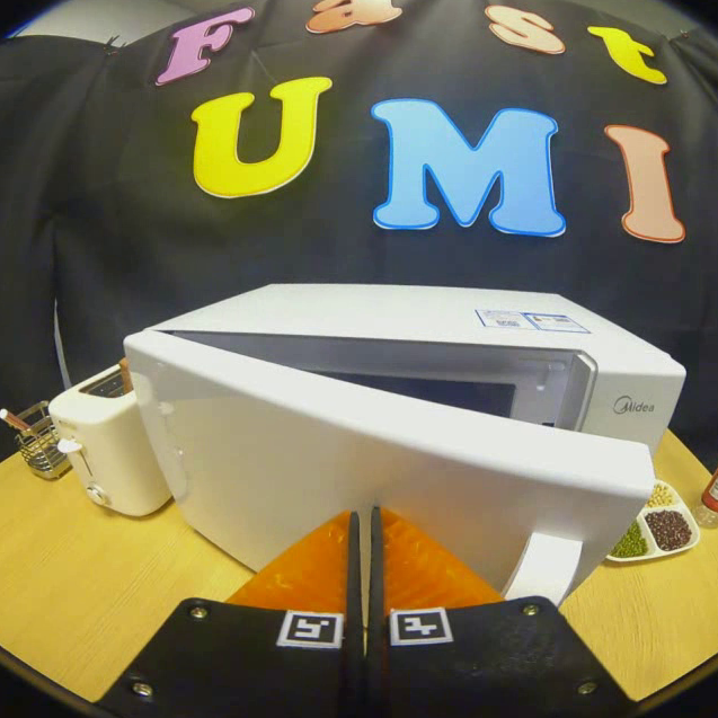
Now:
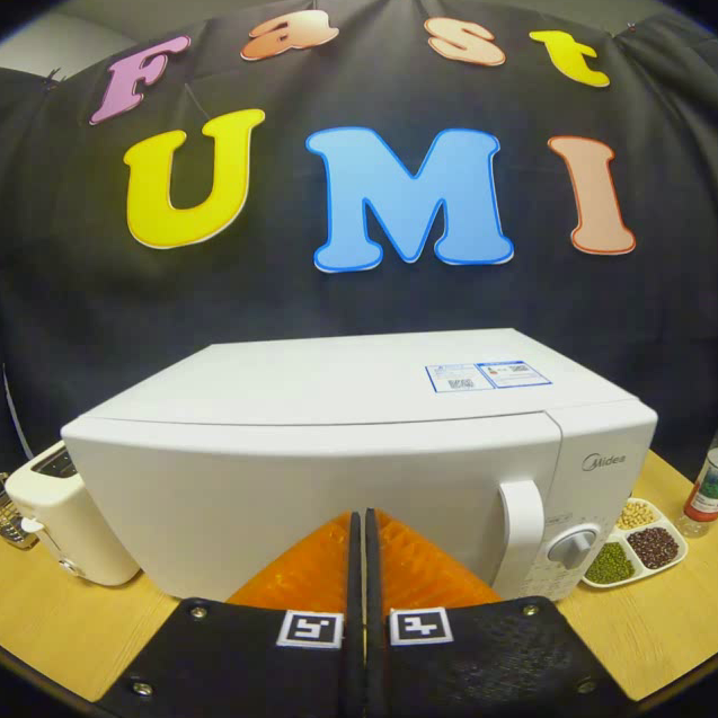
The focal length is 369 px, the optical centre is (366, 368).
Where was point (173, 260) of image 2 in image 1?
[234, 210]
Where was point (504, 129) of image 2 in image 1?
[562, 113]
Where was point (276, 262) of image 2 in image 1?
[336, 216]
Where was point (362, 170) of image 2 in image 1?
[424, 139]
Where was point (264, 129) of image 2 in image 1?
[330, 95]
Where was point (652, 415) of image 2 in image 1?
[681, 371]
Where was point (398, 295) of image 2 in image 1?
[451, 257]
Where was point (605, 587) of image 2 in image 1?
[618, 562]
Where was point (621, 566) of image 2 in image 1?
[635, 543]
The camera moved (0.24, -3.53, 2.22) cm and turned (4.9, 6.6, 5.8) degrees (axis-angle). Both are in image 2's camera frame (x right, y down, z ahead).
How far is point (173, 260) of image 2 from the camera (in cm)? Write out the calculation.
In image 1: (234, 210)
Lens distortion: too large to triangulate
Depth: about 60.2 cm
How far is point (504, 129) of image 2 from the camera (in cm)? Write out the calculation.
In image 1: (562, 113)
Lens distortion: too large to triangulate
Depth: about 51.6 cm
